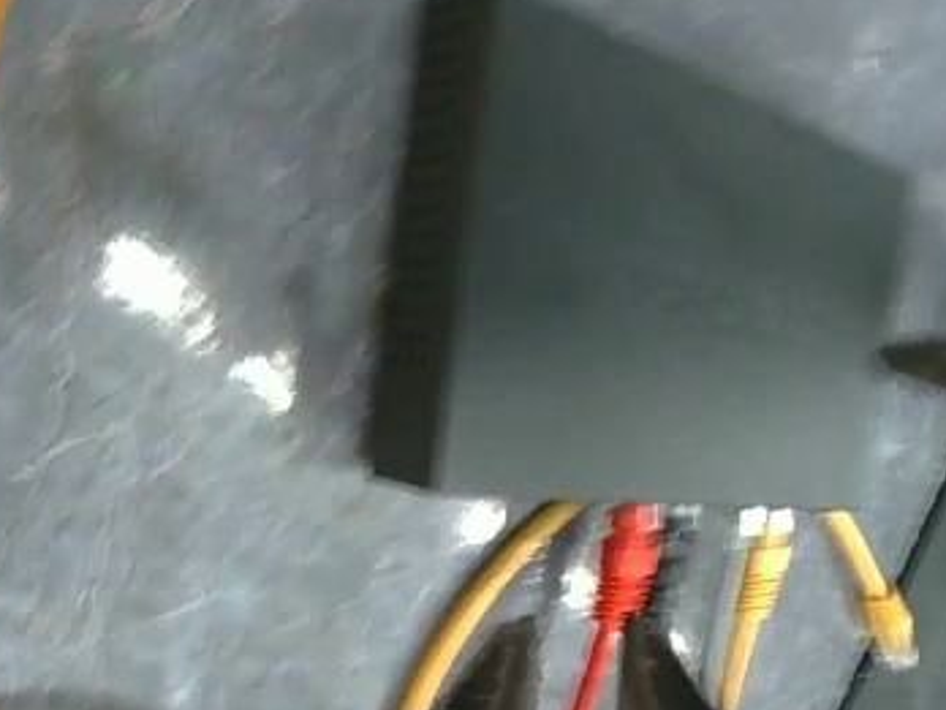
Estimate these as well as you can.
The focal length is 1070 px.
The real-world width of the black box near x=653, y=259 is close to 10 cm.
The picture puts the switch port near x=632, y=493 at a depth of 25 cm.
The straight-line distance between the switch port near x=632, y=493 and the black box near x=653, y=259 is 5 cm.
